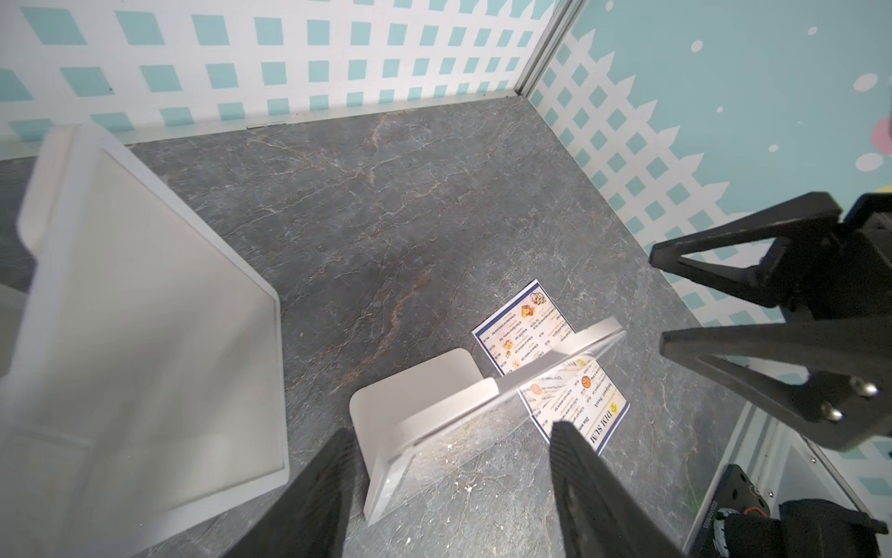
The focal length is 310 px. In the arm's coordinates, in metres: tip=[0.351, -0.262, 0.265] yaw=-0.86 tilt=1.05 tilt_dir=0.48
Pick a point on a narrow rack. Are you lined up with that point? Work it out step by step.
Narrow rack: at (433, 415)
Spot straight below the gripper: (410, 454)
Error right in the picture ≈ 0.009 m
Error up in the picture ≈ 0.015 m
Picture right, in the arm's axes = (cos(yaw), sin(yaw)) = (cos(-0.86), sin(-0.86)) = (0.652, -0.758)
Picture up, in the arm's axes = (-sin(yaw), cos(yaw)) = (0.758, 0.652)
Move = error right × picture right + error up × picture up = 0.009 × (0.652, -0.758) + 0.015 × (0.758, 0.652) = (0.017, 0.003) m
Goal = tip + move = (0.351, -0.262) + (0.017, 0.003) = (0.368, -0.259) m
Distance to move = √(0.017² + 0.003²) = 0.017 m
Lined up (within 0.02 m)? 0.017 < 0.02, so yes
